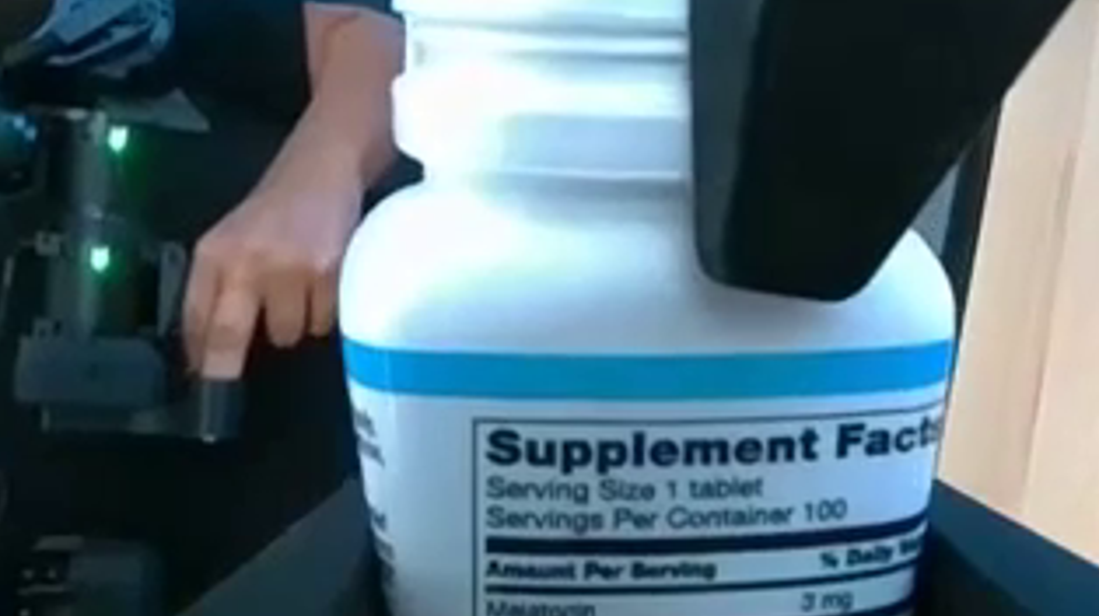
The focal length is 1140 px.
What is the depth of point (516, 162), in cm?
8.1
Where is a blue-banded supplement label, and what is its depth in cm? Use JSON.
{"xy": [645, 512], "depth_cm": 8.2}
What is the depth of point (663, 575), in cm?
8.3
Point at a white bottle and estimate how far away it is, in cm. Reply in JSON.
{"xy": [645, 432], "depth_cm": 8.1}
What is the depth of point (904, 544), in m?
0.09
